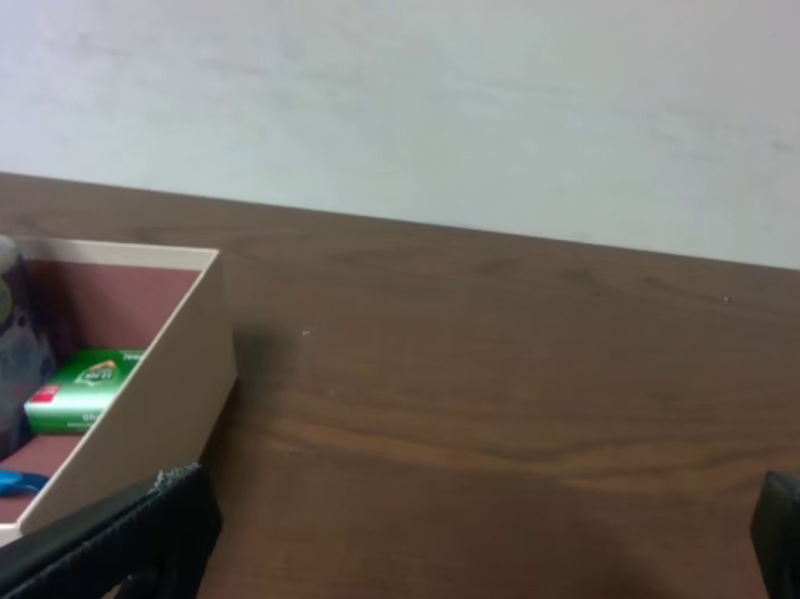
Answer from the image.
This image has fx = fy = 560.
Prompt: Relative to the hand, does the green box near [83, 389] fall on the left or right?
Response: left

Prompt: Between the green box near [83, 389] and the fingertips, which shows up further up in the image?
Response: the green box near [83, 389]

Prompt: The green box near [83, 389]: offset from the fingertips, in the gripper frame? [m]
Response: left by 0.22 m, down by 0.09 m, forward by 0.18 m

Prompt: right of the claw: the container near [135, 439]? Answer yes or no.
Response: no

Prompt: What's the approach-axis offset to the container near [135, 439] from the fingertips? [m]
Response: 0.11 m

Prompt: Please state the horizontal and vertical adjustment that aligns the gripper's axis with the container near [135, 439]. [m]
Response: left by 0.14 m, down by 0.07 m

